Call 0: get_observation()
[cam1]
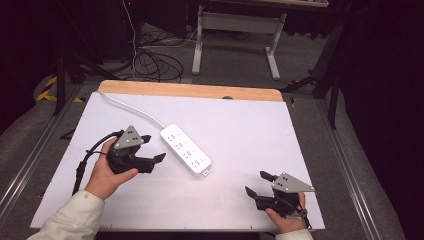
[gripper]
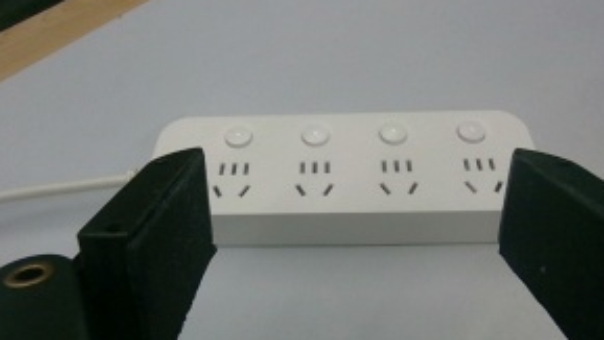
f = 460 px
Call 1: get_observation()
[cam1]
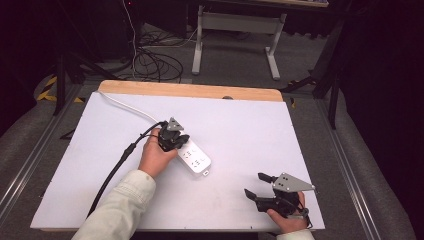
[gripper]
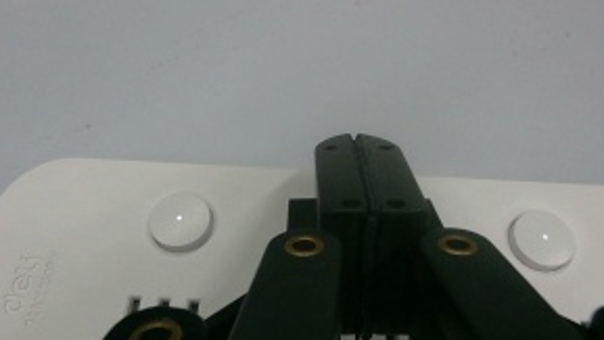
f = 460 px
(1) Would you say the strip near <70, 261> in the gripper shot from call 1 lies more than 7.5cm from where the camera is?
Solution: yes
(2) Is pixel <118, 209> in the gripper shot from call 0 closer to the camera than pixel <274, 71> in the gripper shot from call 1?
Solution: yes
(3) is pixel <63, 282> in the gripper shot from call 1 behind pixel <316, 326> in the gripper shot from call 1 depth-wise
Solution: yes
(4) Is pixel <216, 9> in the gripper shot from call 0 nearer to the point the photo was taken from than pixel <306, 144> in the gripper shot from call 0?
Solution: no
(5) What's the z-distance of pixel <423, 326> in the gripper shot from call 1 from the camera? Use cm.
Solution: 8cm
